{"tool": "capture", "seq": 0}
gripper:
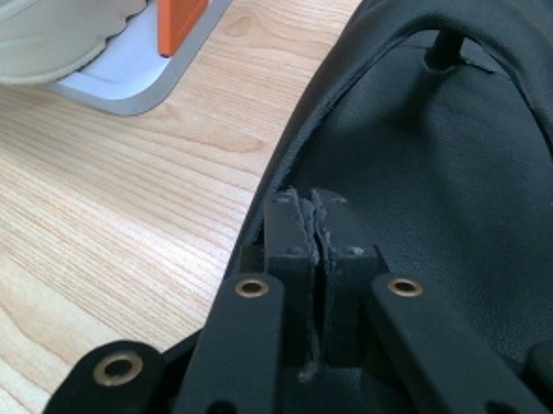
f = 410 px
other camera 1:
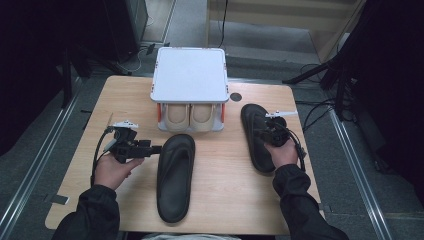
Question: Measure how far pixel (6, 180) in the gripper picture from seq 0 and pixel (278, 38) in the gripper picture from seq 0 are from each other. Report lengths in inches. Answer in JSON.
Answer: {"result_in": 5.8}

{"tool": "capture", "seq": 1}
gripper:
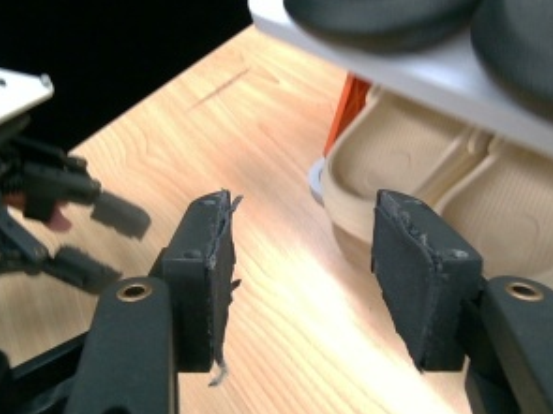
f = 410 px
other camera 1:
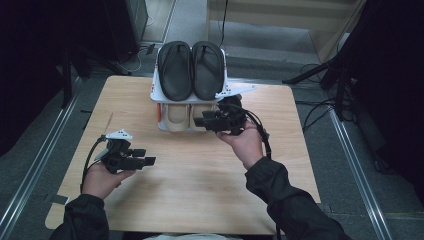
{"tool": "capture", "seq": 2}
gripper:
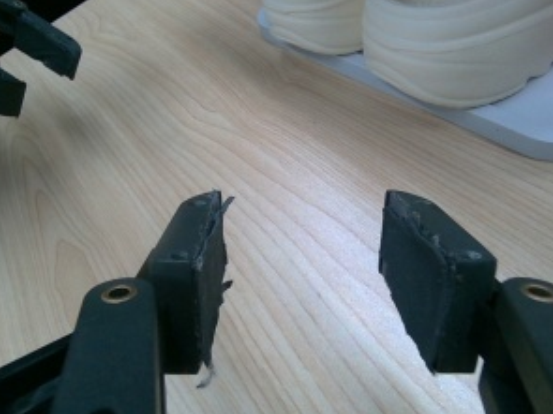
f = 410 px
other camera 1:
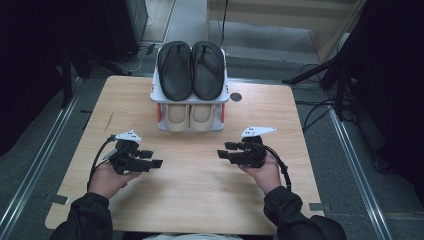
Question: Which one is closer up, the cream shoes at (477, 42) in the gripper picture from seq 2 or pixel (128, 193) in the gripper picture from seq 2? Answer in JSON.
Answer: {"result": "cream shoes at (477, 42) in the gripper picture from seq 2"}

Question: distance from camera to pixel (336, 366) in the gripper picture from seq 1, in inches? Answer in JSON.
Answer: {"result_in": 10.5}

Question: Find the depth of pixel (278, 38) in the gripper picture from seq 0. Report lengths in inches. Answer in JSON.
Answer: {"result_in": 7.9}

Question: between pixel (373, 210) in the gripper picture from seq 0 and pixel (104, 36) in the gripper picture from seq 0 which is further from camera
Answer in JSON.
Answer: {"result": "pixel (104, 36) in the gripper picture from seq 0"}

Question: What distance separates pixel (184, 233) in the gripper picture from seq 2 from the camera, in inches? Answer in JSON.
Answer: {"result_in": 3.2}

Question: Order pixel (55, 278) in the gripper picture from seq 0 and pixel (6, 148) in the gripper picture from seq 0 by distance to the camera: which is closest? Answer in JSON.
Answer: {"result": "pixel (55, 278) in the gripper picture from seq 0"}

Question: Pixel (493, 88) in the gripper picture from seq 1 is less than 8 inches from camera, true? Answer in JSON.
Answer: {"result": true}

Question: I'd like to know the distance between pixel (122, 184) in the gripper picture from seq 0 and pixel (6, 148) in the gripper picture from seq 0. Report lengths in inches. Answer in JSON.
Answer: {"result_in": 2.8}

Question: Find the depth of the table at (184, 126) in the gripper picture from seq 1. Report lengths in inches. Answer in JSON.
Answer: {"result_in": 17.6}

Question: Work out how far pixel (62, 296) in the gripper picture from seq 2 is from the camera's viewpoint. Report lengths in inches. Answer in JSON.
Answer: {"result_in": 8.8}

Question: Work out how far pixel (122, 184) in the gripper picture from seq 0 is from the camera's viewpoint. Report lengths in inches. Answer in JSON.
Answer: {"result_in": 7.1}

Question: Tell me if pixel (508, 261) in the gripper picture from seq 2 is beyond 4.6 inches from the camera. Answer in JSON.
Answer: {"result": true}

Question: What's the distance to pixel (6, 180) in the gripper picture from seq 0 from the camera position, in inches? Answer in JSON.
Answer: {"result_in": 7.6}

